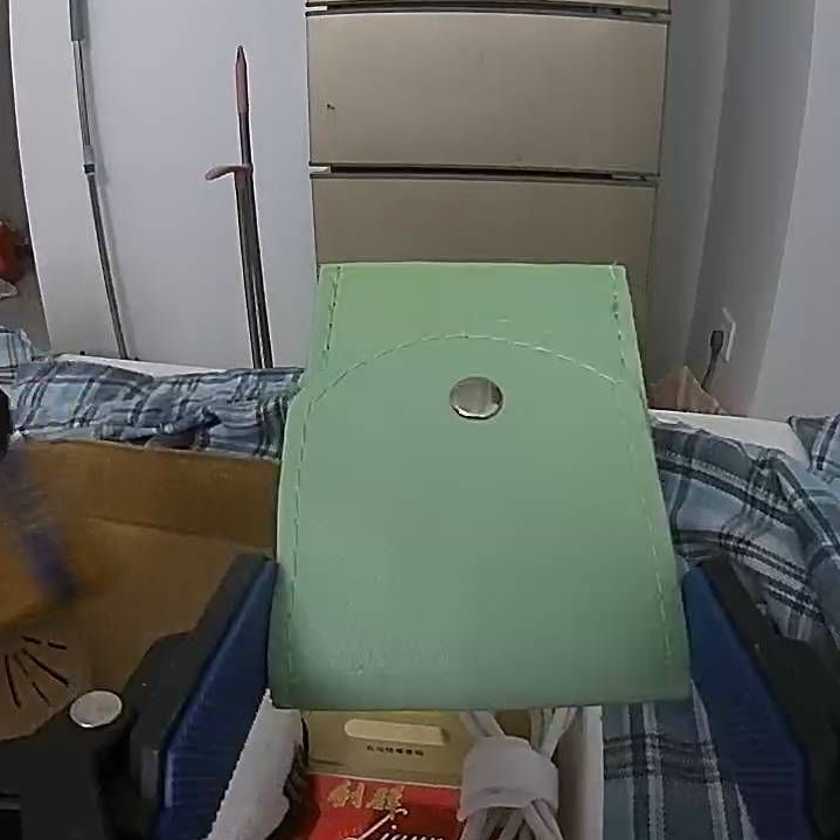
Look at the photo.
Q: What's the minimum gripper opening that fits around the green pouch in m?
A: 0.068
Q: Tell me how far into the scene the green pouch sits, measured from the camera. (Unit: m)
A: 0.118
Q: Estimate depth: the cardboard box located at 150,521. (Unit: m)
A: 0.278
